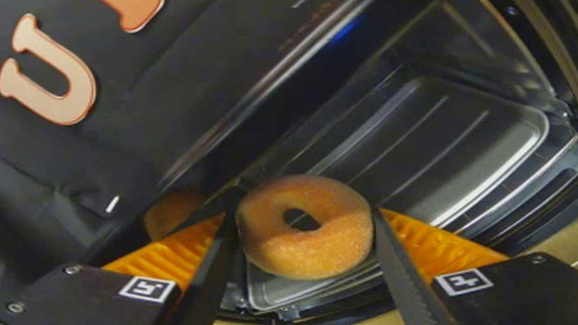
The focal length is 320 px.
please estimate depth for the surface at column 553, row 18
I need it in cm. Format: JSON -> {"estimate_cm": 7.5}
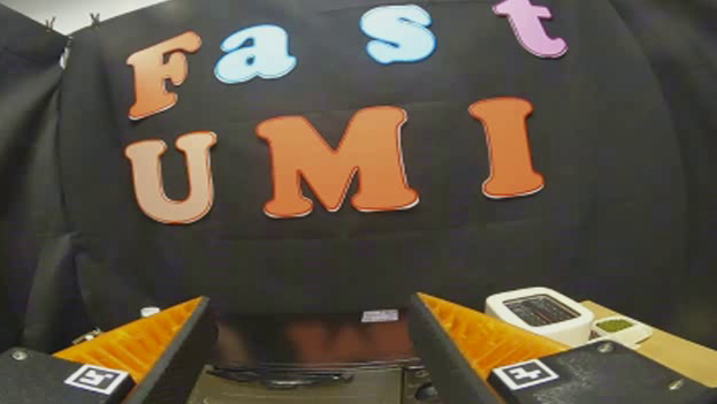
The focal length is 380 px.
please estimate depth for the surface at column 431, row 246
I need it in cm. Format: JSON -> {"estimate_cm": 81.3}
